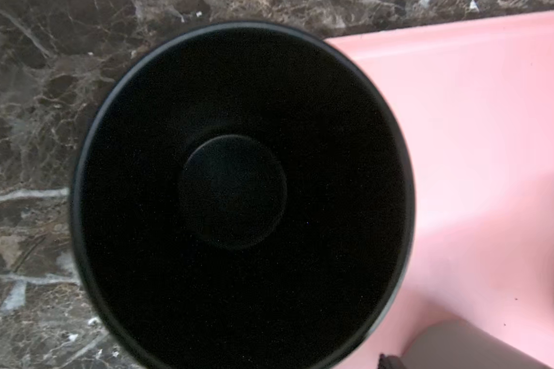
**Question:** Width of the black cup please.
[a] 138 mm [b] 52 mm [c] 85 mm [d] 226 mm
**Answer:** [c] 85 mm

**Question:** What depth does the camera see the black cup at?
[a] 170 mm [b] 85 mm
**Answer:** [a] 170 mm

